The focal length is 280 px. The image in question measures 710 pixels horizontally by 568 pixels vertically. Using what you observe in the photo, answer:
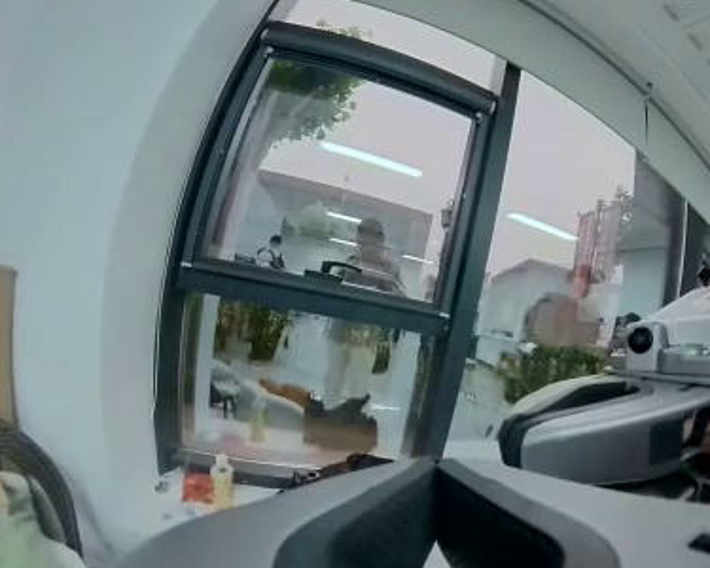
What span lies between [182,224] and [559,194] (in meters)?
1.371

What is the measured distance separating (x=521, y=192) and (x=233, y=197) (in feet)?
3.341

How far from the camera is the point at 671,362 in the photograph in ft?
0.282

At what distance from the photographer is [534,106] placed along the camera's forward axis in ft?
3.135

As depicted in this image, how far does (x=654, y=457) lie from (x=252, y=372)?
1.068 m

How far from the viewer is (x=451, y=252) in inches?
36.55

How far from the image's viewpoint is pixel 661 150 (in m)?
0.937

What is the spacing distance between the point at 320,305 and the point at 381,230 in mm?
313

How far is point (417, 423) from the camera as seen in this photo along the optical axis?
3.172 feet

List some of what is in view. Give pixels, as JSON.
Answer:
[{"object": "wicker basket", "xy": [4, 438]}, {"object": "white wall", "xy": [40, 163]}, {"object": "tall dark-framed window", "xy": [349, 252]}]

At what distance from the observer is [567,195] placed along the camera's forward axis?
3.242 feet

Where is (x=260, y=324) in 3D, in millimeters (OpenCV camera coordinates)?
(-322, 132, 978)

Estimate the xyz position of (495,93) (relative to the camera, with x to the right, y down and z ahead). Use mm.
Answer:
(491, -763, 927)

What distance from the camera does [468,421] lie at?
0.987m

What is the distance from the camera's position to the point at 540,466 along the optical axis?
7.3 cm

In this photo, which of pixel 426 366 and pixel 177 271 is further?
pixel 426 366

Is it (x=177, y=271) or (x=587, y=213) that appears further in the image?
(x=587, y=213)
